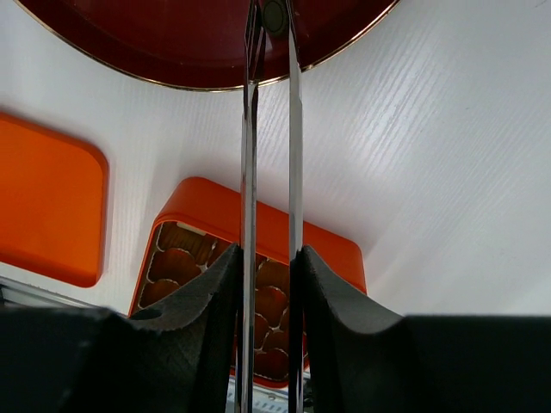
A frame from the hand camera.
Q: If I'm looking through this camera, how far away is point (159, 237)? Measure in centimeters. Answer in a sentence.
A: Relative to the camera, point (159, 237) sits at a depth of 27 cm.
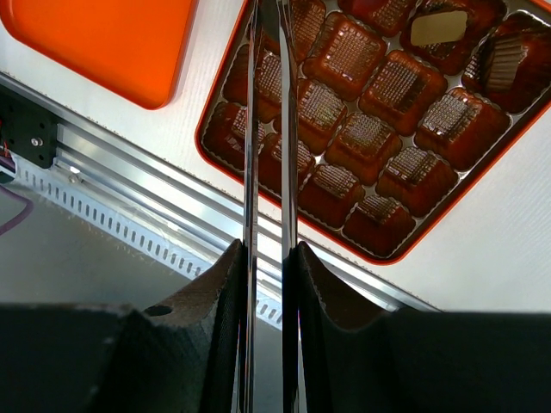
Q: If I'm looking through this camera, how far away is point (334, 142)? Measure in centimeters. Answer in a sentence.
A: Relative to the camera, point (334, 142) sits at a depth of 25 cm.
